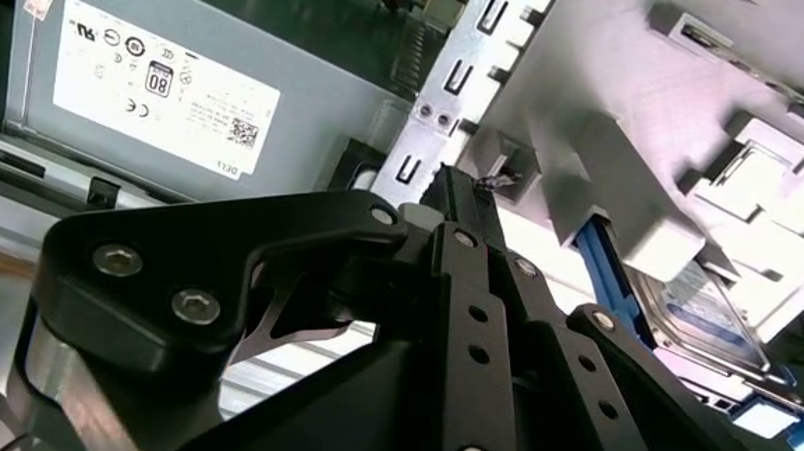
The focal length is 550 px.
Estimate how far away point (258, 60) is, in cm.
19.4
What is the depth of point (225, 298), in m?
0.077
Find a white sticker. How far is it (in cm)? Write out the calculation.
Pixel: (127, 78)
Edges: (60, 49), (263, 137)
Span in the image = sqrt((263 - 60)**2 + (137 - 49)**2) = 221 px
True span ~ 7.6 cm
Depth = focal length * true span / span in the image = 550 * 7.6 / 221 = 18.9 cm
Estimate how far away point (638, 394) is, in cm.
10.5
